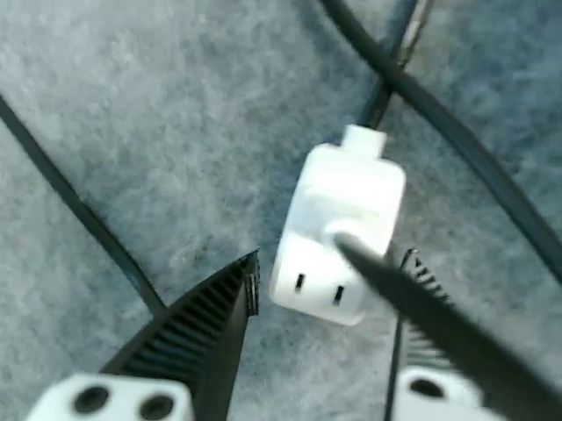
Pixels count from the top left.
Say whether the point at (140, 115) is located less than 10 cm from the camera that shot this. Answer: No.
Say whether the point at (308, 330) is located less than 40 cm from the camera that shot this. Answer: Yes.
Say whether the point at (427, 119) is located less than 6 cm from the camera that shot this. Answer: No.
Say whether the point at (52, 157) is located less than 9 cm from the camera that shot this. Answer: No.
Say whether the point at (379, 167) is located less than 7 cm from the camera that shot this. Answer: No.
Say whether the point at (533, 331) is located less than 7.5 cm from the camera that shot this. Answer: No.
